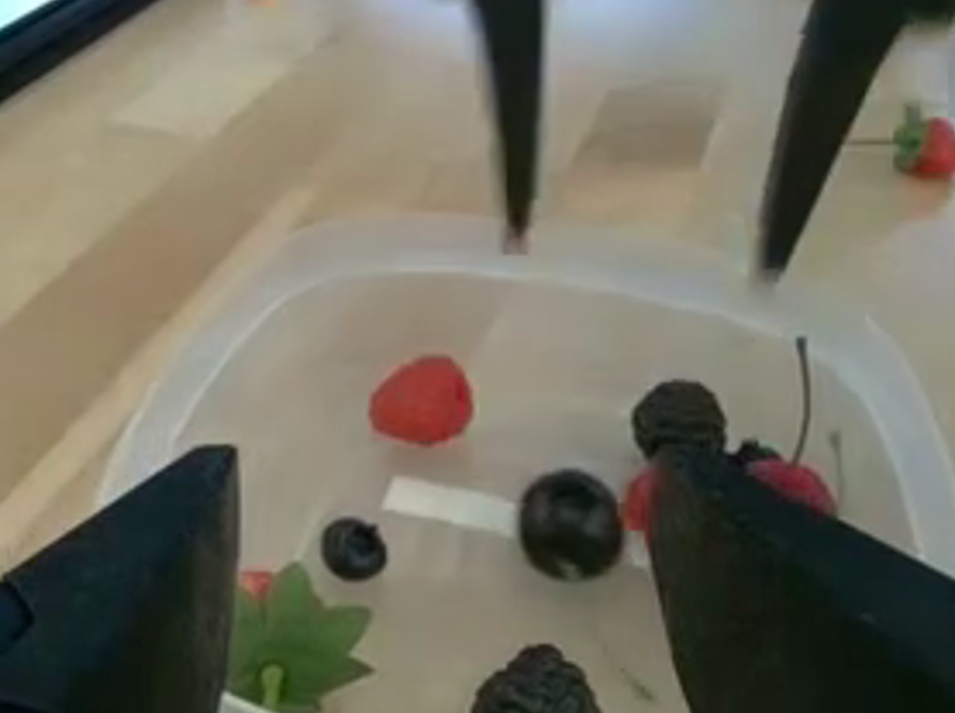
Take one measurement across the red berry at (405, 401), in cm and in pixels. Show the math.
True size ≈ 2.7 cm
Opposite edges: (370, 401), (470, 401)
Size in the image = 470 − 370 = 100 px
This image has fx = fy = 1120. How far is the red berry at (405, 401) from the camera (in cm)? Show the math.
Distance from the camera = focal length × true size / size in the image = 1120 × 2.7 / 100 = 30.2 cm
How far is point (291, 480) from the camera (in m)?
0.287
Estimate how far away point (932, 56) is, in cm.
53.1
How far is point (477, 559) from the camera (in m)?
0.266
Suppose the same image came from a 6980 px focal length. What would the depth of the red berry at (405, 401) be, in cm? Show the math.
Distance from the camera = focal length × true size / size in the image = 6980 × 2.7 / 100 = 188.5 cm
